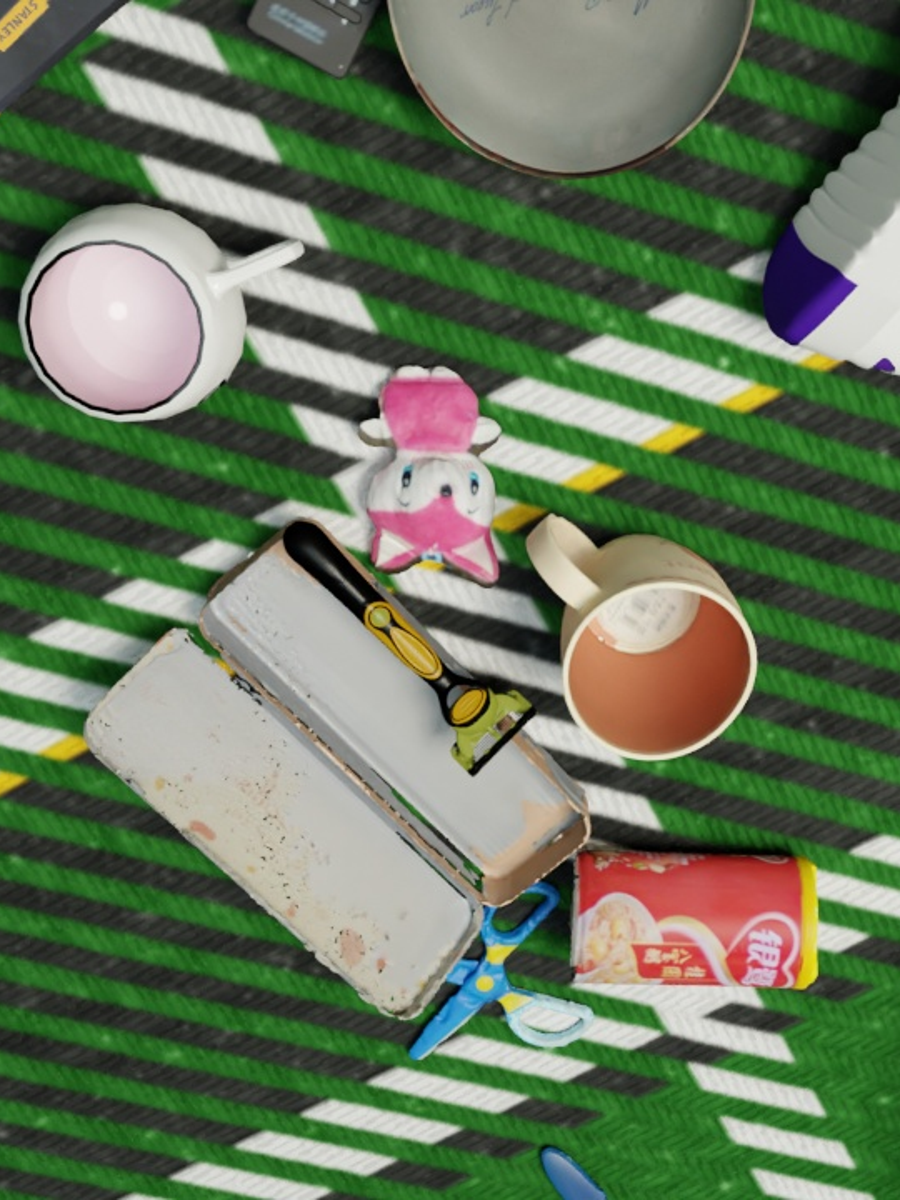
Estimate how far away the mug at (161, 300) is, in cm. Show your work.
Opposite edges: (39, 252), (304, 252)
Actual size ≈ 11.2 cm
Size in pixels = 304 − 39 = 265 px
Focal length ≈ 1530 px
Distance = focal length × actual size / size in pixels = 1530 × 11.2 / 265 = 64.7 cm
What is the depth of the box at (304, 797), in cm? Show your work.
Opposite edges: (214, 583), (541, 880)
Actual size ≈ 21.3 cm
Size in pixels = √((541 − 214)² + (880 − 583)²) = 442 px
Distance = focal length × actual size / size in pixels = 1530 × 21.3 / 442 = 73.7 cm
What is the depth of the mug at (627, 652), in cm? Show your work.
Opposite edges: (641, 534), (641, 761)
Actual size ≈ 10.3 cm
Size in pixels = 761 − 534 = 227 px
Distance = focal length × actual size / size in pixels = 1530 × 10.3 / 227 = 69.4 cm
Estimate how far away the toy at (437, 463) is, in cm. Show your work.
Opposite edges: (406, 366), (406, 569)
Actual size ≈ 9.3 cm
Size in pixels = 569 − 366 = 203 px
Distance = focal length × actual size / size in pixels = 1530 × 9.3 / 203 = 70.1 cm
